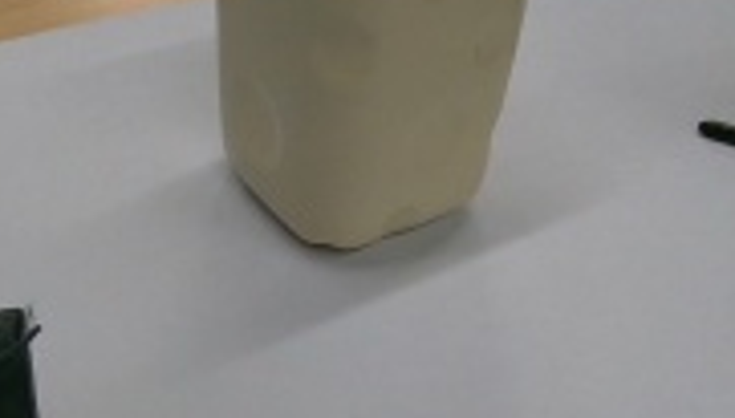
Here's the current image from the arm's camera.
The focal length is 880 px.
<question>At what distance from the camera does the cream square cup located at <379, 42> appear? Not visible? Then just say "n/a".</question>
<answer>25.6 centimetres</answer>
